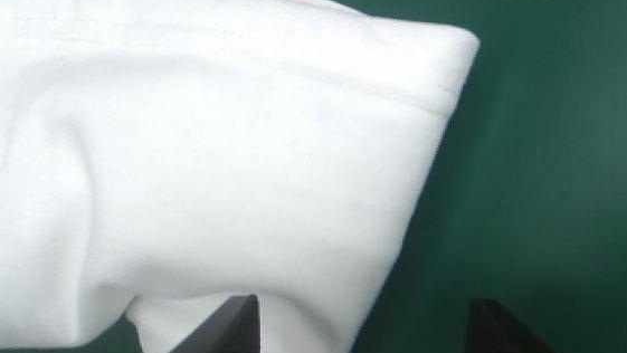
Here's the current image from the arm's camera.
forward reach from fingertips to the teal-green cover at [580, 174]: 3.2cm
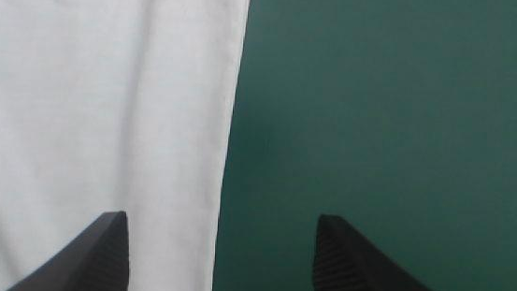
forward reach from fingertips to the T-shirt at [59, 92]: 13.9cm
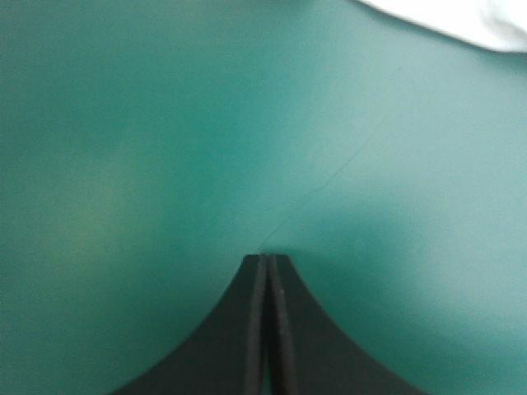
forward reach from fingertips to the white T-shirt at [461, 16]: 1.8cm
